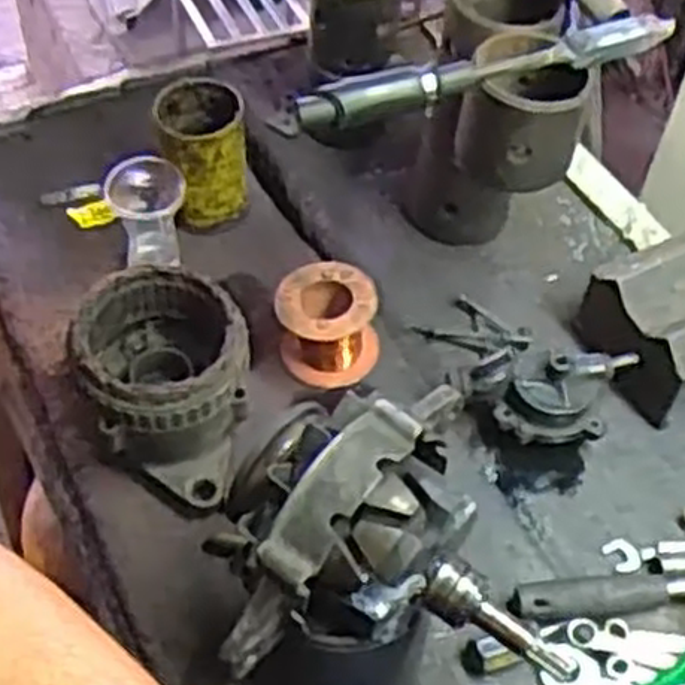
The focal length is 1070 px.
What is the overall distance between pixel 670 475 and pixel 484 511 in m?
0.16

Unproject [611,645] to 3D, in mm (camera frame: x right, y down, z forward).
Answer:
(186, 211, 733)

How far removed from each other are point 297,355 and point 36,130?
35.2cm

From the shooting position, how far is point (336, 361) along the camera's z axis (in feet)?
2.84

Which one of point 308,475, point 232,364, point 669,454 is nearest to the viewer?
point 308,475

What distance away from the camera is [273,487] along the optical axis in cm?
53.9

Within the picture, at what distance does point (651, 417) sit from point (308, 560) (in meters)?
0.41

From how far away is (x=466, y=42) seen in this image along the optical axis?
845 mm

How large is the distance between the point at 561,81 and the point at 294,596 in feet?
1.46

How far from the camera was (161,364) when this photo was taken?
0.84m

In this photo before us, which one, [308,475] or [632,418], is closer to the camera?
[308,475]

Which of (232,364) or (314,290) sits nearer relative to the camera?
(232,364)

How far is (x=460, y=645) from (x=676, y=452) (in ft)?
0.85

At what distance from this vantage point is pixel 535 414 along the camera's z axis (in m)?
0.82

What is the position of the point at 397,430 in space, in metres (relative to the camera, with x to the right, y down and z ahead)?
(0.028, 0.046, 0.548)

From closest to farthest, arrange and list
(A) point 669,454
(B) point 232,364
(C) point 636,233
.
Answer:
(B) point 232,364, (A) point 669,454, (C) point 636,233

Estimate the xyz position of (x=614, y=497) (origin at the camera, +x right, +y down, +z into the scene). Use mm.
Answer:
(213, 122, 833)

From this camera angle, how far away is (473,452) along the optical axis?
84.6cm

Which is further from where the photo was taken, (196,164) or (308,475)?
(196,164)

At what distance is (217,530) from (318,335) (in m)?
0.17

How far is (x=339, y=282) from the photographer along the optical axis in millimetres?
871

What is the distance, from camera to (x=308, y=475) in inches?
20.89

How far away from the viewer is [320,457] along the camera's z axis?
1.755 ft
